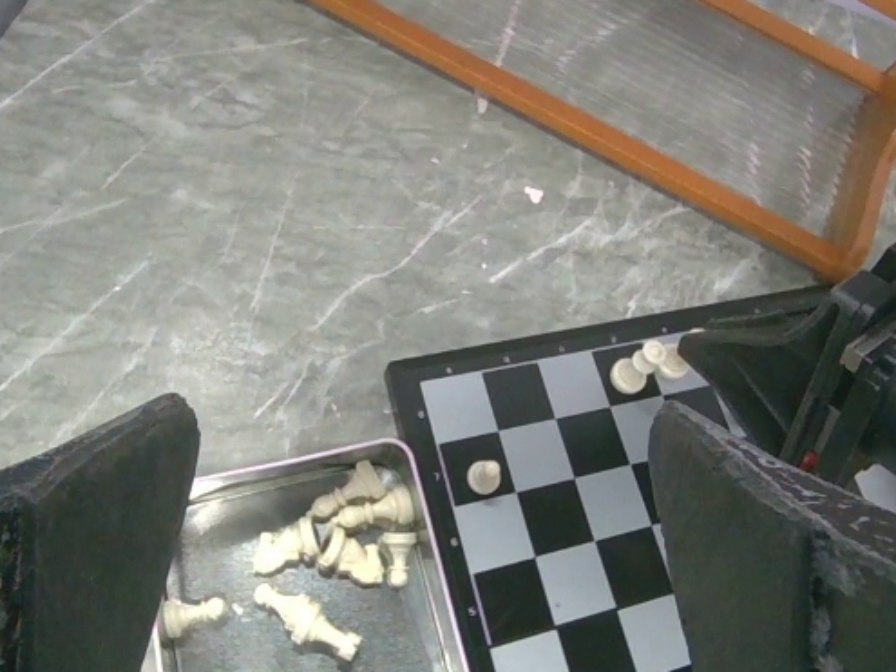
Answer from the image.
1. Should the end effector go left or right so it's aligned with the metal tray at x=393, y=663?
Left.
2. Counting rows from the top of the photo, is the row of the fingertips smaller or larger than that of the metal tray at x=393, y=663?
Smaller.
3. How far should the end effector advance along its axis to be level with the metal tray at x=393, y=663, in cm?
2cm.
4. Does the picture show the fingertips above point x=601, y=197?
No.
